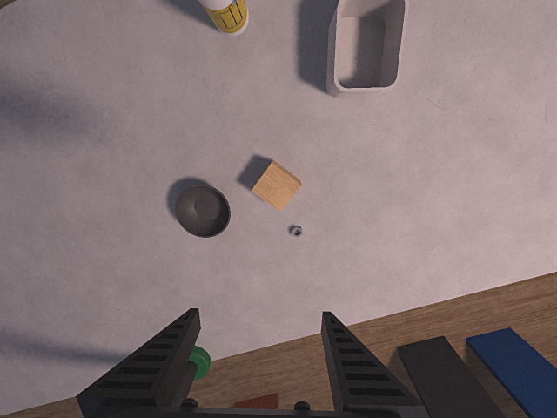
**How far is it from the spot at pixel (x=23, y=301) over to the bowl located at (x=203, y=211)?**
About 48.5cm

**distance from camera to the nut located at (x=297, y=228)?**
About 46.7cm

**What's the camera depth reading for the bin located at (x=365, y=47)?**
About 37.8cm

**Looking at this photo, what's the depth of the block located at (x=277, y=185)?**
About 40.9cm

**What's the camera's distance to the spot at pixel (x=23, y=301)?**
About 55.4cm

